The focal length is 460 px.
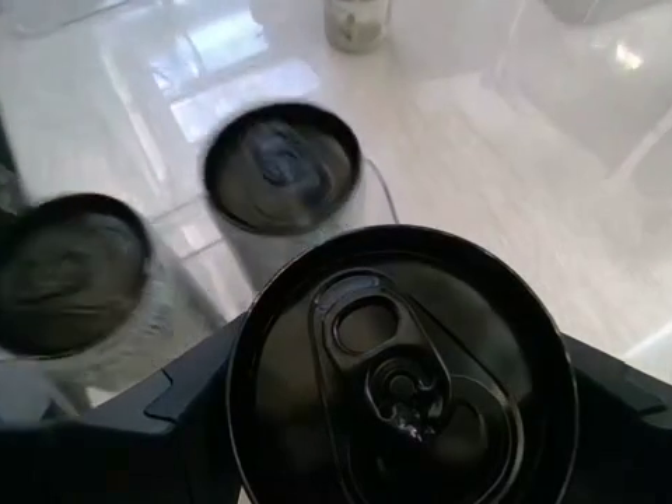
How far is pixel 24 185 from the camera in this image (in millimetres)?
351

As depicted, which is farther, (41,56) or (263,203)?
(41,56)

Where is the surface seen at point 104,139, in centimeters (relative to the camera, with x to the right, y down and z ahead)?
(-18.9, -9.2, 36.7)

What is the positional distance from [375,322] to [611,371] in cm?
3.9

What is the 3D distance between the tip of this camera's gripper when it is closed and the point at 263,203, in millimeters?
64

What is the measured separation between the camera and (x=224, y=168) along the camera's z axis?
6.15 inches

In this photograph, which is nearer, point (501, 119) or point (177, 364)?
point (177, 364)

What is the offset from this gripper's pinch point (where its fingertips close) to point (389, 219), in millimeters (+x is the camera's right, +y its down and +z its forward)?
(28, -43, 222)

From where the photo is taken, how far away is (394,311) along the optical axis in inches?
2.97

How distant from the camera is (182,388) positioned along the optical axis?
0.222ft

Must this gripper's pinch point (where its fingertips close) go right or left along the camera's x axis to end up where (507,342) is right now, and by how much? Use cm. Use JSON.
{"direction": "right", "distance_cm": 1.9}

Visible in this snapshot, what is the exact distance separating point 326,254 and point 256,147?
86 millimetres

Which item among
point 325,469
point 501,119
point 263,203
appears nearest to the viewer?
point 325,469

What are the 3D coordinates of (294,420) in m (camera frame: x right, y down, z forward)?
(-0.007, 0.028, 0.075)

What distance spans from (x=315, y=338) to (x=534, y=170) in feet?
1.06

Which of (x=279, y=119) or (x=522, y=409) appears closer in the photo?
(x=522, y=409)

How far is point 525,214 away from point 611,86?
0.518 ft

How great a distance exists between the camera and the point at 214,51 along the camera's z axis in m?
0.41

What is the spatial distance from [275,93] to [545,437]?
0.36m

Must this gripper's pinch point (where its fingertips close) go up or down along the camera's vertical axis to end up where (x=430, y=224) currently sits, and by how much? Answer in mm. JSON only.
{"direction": "up", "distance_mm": 39}

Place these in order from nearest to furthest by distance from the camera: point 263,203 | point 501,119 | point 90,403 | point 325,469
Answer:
point 325,469 < point 263,203 < point 90,403 < point 501,119

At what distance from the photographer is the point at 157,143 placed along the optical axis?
364mm

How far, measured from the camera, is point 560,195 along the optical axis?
33.8cm

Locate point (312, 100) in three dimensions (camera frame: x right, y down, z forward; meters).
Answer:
(-0.019, -0.128, 0.380)

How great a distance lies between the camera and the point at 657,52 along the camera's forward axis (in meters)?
0.40

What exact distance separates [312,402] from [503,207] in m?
0.29

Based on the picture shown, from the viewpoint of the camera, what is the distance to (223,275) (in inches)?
12.42
